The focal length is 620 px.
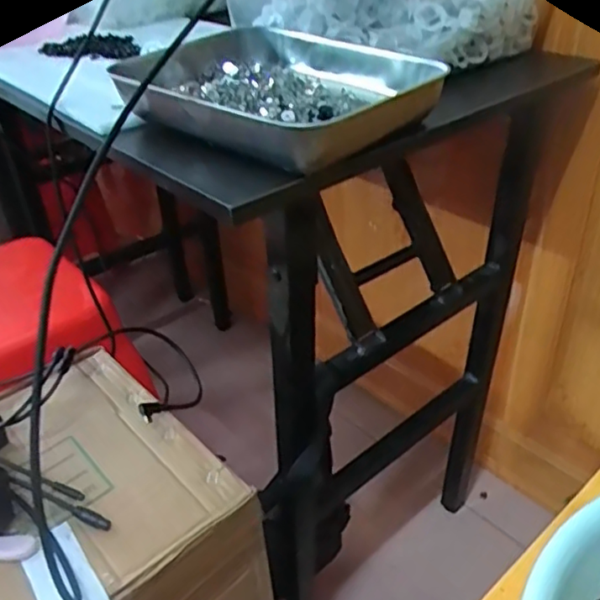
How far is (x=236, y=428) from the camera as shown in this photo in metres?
1.295

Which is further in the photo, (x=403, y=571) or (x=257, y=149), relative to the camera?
(x=403, y=571)

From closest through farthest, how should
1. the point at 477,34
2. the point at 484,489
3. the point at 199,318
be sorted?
the point at 477,34, the point at 484,489, the point at 199,318

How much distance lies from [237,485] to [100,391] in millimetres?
198

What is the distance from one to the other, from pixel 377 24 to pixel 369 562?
0.818 meters

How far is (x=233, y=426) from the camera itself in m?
1.293

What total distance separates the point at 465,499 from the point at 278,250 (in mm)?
778

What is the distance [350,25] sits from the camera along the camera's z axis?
626mm

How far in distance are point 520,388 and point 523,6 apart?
57.7 centimetres

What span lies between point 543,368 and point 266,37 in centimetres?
63.4

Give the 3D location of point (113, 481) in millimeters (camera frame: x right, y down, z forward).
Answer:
(-176, 171, 587)

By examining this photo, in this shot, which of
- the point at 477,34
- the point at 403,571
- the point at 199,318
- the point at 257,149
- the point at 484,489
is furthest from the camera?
the point at 199,318

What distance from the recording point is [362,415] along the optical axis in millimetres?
1122

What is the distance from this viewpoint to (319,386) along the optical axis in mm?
618

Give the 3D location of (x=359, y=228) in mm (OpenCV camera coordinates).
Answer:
(108, -131, 1134)

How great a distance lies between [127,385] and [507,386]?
63.6 centimetres

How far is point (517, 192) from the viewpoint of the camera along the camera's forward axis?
740 millimetres

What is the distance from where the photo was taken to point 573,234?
817 mm

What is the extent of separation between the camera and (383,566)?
101.3cm

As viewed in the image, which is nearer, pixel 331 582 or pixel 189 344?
pixel 331 582

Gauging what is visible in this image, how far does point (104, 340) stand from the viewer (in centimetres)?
73.0

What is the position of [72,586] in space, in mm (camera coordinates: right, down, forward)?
(-161, 203, 439)

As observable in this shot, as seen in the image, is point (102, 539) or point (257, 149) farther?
point (102, 539)
